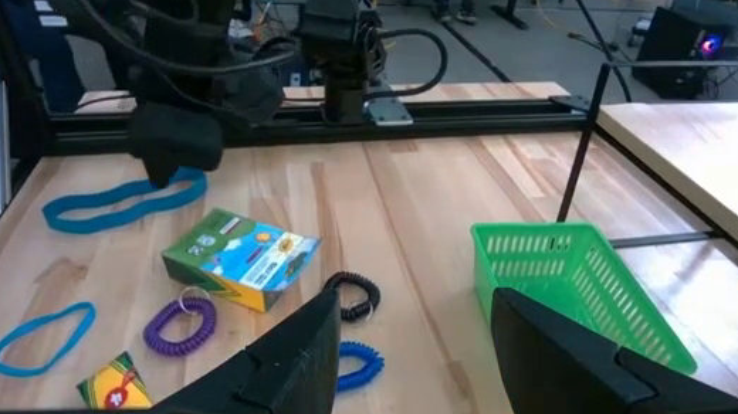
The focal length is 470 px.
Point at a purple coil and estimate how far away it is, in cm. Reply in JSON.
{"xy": [200, 305], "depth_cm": 36.2}
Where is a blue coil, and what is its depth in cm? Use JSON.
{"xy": [358, 379], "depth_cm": 32.1}
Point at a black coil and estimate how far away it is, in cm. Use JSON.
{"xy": [354, 312], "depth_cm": 36.7}
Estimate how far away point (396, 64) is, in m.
2.88
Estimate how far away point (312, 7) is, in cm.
49.4
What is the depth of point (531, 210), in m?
0.51
